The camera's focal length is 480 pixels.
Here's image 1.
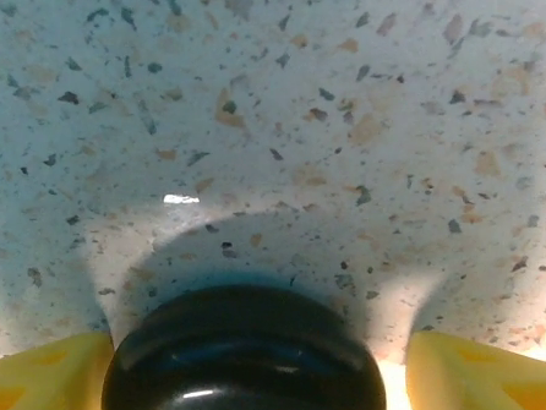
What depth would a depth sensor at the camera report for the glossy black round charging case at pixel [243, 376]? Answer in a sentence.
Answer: The camera is 7.3cm from the glossy black round charging case at pixel [243, 376].
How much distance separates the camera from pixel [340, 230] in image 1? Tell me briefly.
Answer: Somewhere near 8.1cm.
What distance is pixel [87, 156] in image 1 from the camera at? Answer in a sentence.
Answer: The depth is 7.2cm.
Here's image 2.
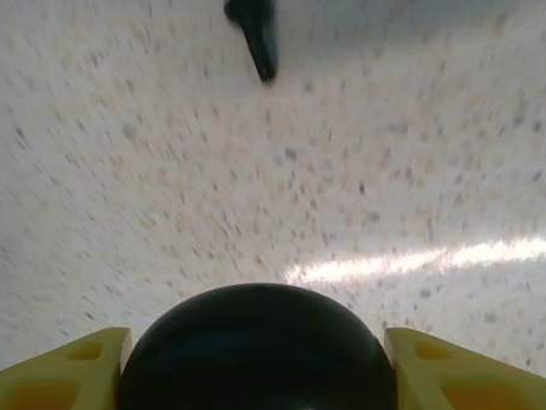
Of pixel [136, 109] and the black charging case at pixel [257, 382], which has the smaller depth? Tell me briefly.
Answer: Looks like the black charging case at pixel [257, 382].
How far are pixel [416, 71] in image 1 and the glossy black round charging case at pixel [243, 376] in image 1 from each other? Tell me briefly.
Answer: Straight line: 5.1cm.
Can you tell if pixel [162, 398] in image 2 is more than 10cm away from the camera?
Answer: nope
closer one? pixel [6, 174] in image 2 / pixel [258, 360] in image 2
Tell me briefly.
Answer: Pixel [258, 360] in image 2.
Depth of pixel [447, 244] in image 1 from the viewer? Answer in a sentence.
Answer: It's about 8.3cm away.
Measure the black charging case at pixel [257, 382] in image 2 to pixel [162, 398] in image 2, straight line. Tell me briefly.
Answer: Somewhere around 1.5cm.
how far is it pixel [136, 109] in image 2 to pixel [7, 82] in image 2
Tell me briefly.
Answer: Estimated: 7.0cm.
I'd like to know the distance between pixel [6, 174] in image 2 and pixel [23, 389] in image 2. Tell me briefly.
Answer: Close to 20.3cm.
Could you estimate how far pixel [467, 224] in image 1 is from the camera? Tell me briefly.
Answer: Roughly 8.1cm.
